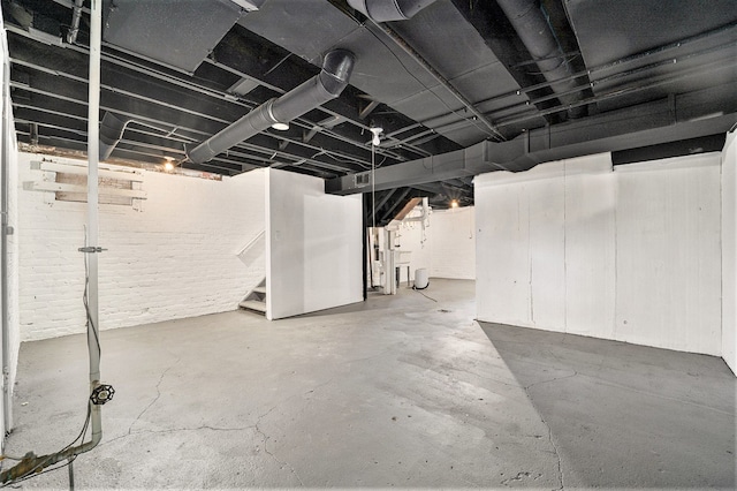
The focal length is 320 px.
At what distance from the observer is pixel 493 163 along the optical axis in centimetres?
363

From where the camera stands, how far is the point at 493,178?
446cm

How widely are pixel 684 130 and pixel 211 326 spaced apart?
551 cm

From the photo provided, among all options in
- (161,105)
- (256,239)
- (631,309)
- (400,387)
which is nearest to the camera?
(400,387)

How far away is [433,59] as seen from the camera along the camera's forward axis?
2051 millimetres

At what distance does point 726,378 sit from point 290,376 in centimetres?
354

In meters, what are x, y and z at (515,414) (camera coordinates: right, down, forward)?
(0.94, 1.08, 2.03)

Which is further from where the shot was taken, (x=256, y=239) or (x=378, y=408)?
(x=256, y=239)

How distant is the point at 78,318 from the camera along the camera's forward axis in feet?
13.2

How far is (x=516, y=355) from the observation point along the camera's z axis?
312 cm

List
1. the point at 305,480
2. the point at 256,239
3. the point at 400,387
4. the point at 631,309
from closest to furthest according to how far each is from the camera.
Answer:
the point at 305,480
the point at 400,387
the point at 631,309
the point at 256,239

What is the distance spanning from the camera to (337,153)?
4.21 meters

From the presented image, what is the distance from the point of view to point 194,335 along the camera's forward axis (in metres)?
3.90

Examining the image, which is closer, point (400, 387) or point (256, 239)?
point (400, 387)

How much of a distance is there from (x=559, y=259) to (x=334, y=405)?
10.8 feet

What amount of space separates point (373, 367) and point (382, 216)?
554cm

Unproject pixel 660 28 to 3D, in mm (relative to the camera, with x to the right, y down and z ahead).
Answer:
(1636, -1216, 1772)

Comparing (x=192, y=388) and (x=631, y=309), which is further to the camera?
(x=631, y=309)

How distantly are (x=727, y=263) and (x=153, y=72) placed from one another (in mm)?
5123

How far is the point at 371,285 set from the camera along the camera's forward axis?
7.79m

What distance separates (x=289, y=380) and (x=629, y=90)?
346cm

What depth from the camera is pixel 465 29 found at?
1777 mm

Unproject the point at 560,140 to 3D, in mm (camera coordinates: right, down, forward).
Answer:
(1929, -1060, 3182)
